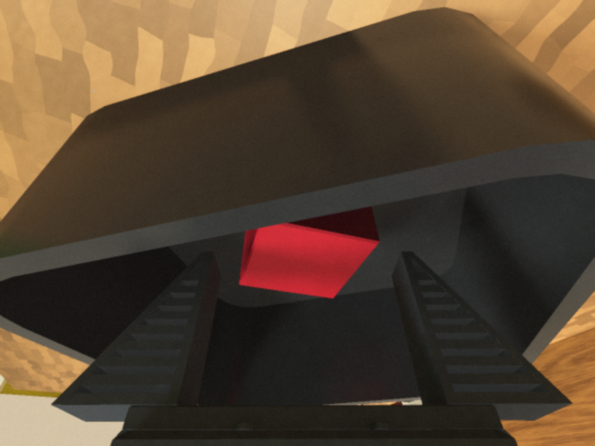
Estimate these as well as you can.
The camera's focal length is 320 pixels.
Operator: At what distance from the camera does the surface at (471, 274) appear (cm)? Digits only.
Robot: 18.6
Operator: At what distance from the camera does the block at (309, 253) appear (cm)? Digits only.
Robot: 12.8
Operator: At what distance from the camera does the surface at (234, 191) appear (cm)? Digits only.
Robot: 7.1
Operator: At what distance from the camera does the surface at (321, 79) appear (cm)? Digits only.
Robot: 9.4
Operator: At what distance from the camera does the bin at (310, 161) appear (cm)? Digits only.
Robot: 7.0
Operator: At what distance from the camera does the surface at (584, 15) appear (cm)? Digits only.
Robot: 11.0
